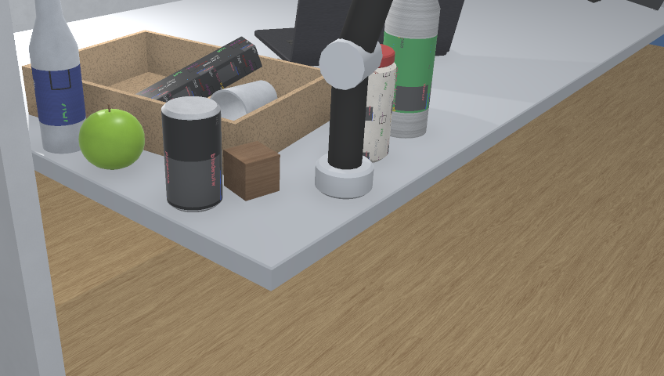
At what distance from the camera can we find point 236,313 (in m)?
2.06

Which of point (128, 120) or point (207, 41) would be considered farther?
point (207, 41)

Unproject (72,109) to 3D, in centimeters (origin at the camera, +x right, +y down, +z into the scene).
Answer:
(-34.1, -10.3, 95.2)

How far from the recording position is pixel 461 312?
211.9 cm

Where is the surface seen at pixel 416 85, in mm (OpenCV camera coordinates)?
(122, -147, 1040)

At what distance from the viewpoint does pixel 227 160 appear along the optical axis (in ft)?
2.91

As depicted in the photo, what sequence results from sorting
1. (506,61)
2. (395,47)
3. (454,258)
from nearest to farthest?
(395,47) < (506,61) < (454,258)

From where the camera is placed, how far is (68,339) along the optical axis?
6.327 feet

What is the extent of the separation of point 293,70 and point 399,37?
0.20 m

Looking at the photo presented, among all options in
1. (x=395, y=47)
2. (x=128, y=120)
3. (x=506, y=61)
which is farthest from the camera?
(x=506, y=61)

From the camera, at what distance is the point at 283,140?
3.325 ft

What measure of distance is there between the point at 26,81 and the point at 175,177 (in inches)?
15.23

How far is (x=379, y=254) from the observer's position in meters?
2.38

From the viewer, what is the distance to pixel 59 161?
3.113 ft

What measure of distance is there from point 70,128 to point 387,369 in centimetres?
118.4

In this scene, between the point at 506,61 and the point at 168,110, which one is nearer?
the point at 168,110

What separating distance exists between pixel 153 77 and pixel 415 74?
485 mm

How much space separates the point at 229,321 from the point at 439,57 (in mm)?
993

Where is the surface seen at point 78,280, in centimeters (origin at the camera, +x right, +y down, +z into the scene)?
(-75.9, 27.6, 217.3)

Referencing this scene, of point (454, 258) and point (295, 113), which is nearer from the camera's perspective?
point (295, 113)

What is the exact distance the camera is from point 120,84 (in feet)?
4.00

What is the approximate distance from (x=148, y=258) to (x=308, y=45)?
3.962 feet

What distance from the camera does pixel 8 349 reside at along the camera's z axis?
552mm
